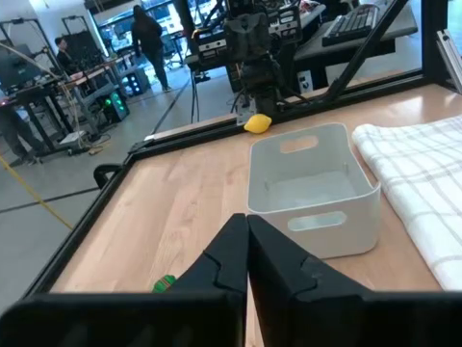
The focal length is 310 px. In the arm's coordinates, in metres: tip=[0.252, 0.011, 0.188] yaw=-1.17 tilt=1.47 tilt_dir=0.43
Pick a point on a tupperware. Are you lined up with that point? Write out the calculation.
Tupperware: pixel (310, 188)
Going straight down, the gripper lands: below the picture
Gap right in the picture: about 0.072 m
Gap up in the picture: about 0.331 m
Picture right, in the arm's axes = (cos(yaw), sin(yaw)) = (cos(-1.17), sin(-1.17)) = (0.390, -0.921)
Picture up, in the arm's axes = (-sin(yaw), cos(yaw)) = (0.921, 0.390)
Move = gap right * picture right + gap up * picture up = 0.072 * (0.390, -0.921) + 0.331 * (0.921, 0.390) = (0.333, 0.063) m
Goal = tip + move = (0.252, 0.011) + (0.333, 0.063) = (0.585, 0.074) m
Distance to move = sqrt(0.333^2 + 0.063^2) = 0.339 m
Lined up (within 0.02 m)? 0.339 >= 0.02, so no
